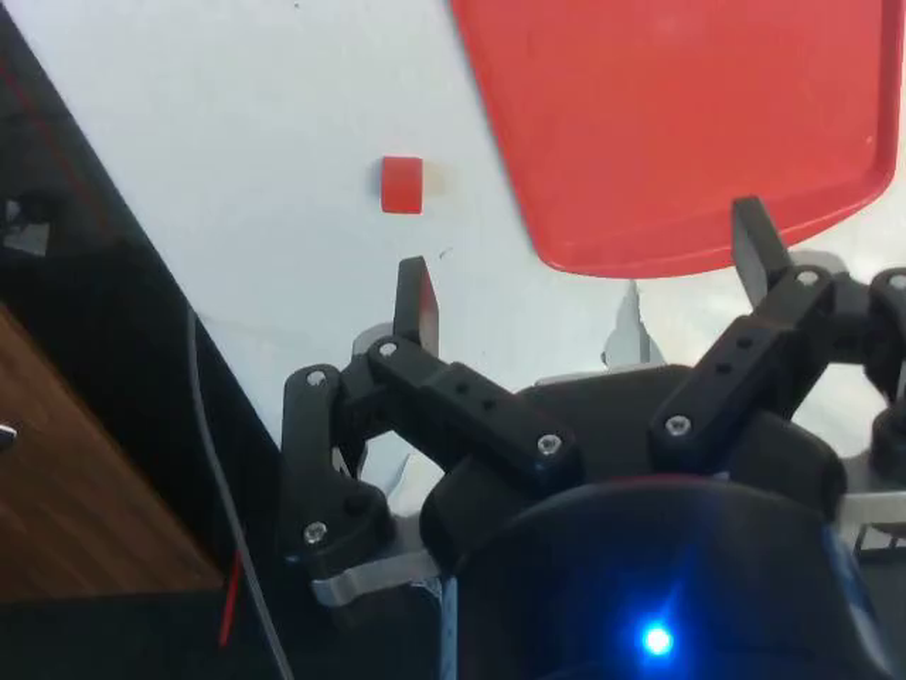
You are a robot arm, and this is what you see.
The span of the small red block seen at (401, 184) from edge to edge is 2.9 cm.
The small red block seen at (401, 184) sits 60.3 cm from the camera.
